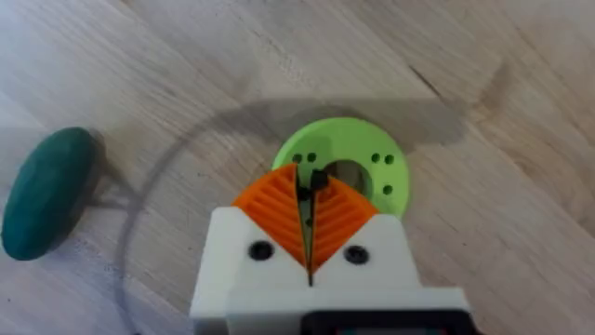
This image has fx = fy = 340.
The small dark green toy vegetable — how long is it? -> 8.7 centimeters.
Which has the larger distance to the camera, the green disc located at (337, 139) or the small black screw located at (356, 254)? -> The green disc.
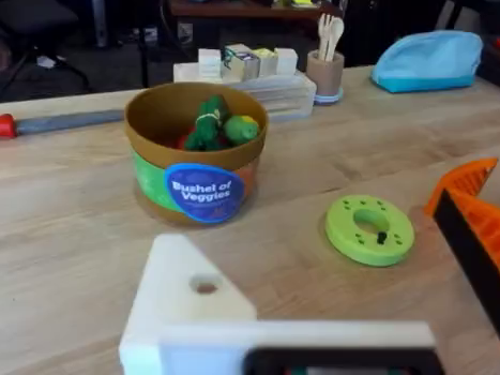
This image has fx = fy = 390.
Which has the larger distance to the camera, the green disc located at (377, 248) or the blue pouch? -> The blue pouch.
